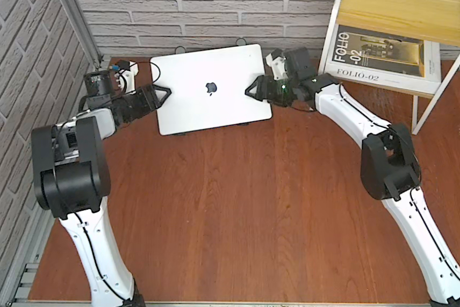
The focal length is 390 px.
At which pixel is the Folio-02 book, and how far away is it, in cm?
(357, 54), 96.6 cm
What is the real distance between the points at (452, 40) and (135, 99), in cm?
72.2
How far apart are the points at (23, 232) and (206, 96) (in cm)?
53.7
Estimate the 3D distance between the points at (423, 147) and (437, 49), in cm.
25.9
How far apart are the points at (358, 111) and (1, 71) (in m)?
0.741
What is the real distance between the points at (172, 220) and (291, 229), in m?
0.279
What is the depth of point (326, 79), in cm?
87.1
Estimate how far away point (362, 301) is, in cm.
80.3
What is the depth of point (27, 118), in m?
0.909
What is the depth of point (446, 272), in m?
0.677
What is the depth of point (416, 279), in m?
0.832
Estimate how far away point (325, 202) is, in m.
0.938
